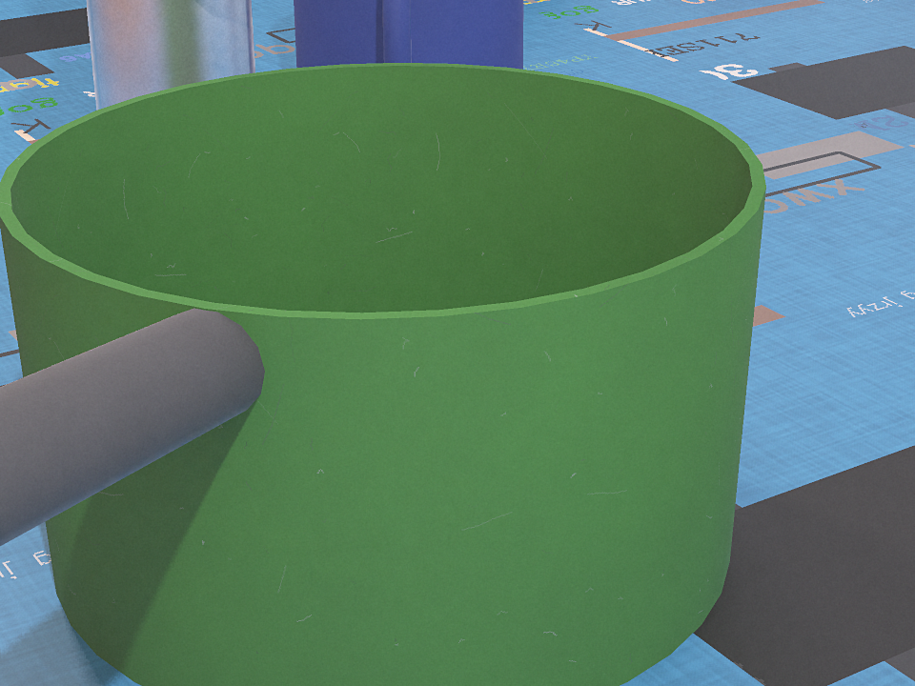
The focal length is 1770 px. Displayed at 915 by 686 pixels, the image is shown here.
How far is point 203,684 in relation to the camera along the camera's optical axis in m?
0.37

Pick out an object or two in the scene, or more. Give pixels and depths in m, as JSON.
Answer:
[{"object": "pot", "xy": [383, 429], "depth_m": 0.331}]

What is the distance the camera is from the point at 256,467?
13.32 inches

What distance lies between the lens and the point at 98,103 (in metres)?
0.57

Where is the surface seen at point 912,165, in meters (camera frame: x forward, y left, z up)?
(0.685, -0.176, 0.069)

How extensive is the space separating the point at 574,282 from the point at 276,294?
82mm

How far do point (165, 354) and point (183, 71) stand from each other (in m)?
0.27

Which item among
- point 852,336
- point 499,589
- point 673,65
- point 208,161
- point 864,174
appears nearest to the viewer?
point 499,589

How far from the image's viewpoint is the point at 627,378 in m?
0.34

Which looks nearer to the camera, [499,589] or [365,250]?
[499,589]

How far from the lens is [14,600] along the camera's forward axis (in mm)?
411

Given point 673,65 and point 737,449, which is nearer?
point 737,449

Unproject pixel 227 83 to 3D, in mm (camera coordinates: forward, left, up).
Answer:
(462, 60, 68)

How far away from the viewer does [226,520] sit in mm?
346

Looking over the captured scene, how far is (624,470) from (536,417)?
2.8 cm

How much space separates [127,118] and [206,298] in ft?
0.19

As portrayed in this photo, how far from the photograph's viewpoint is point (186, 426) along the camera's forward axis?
30.3cm

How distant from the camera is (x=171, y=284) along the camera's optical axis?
46.9 centimetres
